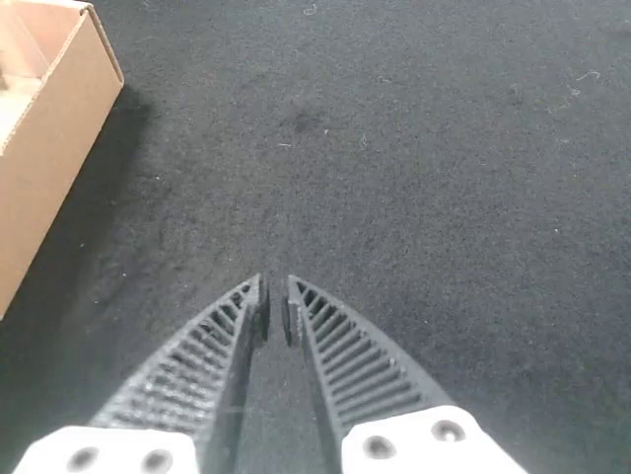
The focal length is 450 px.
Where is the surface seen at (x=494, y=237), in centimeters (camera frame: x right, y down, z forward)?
(8.8, 0.3, 21.4)

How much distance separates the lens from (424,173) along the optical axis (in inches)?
9.16

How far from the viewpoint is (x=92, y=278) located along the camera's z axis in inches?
8.13

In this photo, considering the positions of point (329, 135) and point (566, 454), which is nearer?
point (566, 454)

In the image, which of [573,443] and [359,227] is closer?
[573,443]

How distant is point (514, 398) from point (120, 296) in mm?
172

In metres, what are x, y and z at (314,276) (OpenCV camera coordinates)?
(0.002, 0.020, 0.205)

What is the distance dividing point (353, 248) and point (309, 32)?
15.9 cm

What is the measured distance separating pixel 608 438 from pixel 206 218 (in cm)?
19.3

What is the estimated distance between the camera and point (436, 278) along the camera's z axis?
8.00 inches

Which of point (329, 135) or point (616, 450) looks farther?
point (329, 135)

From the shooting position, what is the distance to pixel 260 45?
11.18 inches

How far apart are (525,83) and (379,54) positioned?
0.287ft

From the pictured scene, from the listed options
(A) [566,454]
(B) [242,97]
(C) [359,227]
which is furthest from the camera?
(B) [242,97]

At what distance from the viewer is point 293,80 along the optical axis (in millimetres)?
268

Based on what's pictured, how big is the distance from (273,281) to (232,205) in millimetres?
47

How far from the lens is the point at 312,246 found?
213 mm

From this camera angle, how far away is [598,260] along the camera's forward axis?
0.207m

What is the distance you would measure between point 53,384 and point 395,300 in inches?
5.80

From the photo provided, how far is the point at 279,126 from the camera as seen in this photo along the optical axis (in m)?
0.250

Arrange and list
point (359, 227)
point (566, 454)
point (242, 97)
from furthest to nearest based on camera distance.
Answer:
point (242, 97) → point (359, 227) → point (566, 454)

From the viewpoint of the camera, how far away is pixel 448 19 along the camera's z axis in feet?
0.962

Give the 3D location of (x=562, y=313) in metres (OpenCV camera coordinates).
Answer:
(0.110, 0.035, 0.194)
